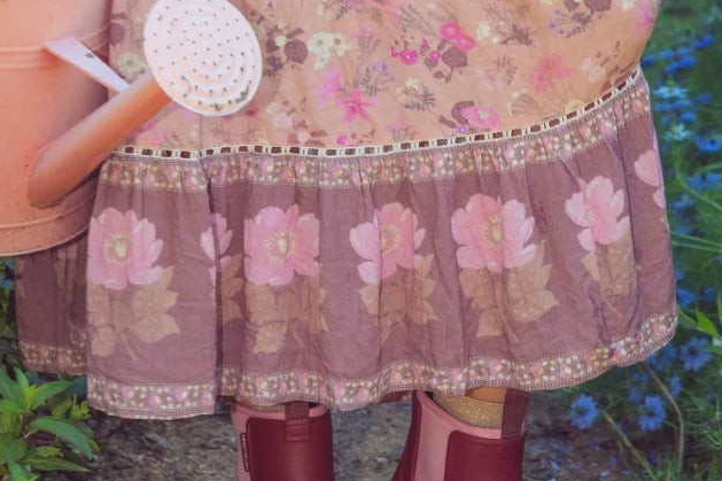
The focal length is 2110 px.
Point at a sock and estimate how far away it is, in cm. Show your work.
Location: (475, 406)
Edges: (435, 402), (502, 408)
Size in the image = sqrt((502 - 435)^2 + (408 - 402)^2) = 67 px
Actual size ≈ 5.2 cm
Depth = focal length * actual size / size in the image = 2110 * 5.2 / 67 = 163.8 cm
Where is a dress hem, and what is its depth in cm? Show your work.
Location: (358, 392)
Edges: (31, 363), (672, 334)
Size in the image = sqrt((672 - 31)^2 + (363 - 334)^2) = 642 px
Actual size ≈ 49.0 cm
Depth = focal length * actual size / size in the image = 2110 * 49.0 / 642 = 161.0 cm
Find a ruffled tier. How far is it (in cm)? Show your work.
Location: (365, 270)
Edges: (17, 309), (668, 237)
Size in the image = sqrt((668 - 17)^2 + (309 - 237)^2) = 655 px
Actual size ≈ 49.5 cm
Depth = focal length * actual size / size in the image = 2110 * 49.5 / 655 = 159.5 cm
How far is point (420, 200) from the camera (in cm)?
158.7
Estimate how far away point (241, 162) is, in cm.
160.0
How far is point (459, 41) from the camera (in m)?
1.577
